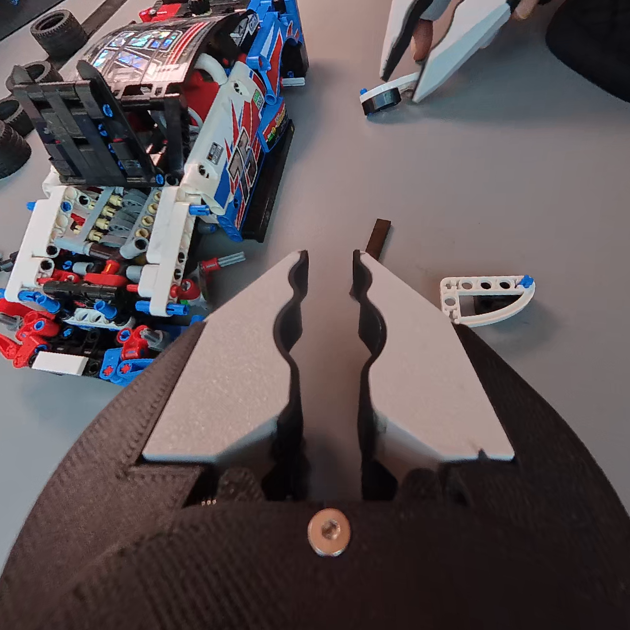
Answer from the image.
the depth at the half-built lego car located at 165,162? In inches, please.
6.9 inches

For my depth test, please say which of the surface at 286,561 and the surface at 330,151 is the farther object.
the surface at 330,151

If I'm looking through this camera, how far away is the surface at 585,462? In inches, please.
2.5 inches

Need depth of the surface at 448,244 from the camera. In inches, please.
7.1 inches

What is the depth value of the surface at 296,156? In inches, please.
9.0 inches

Work out how far the surface at 548,485 is from the camera's viewpoint. In inches, please.
2.4 inches

Along the viewing direction, how far away is the surface at 173,98? In inches, please.
6.5 inches

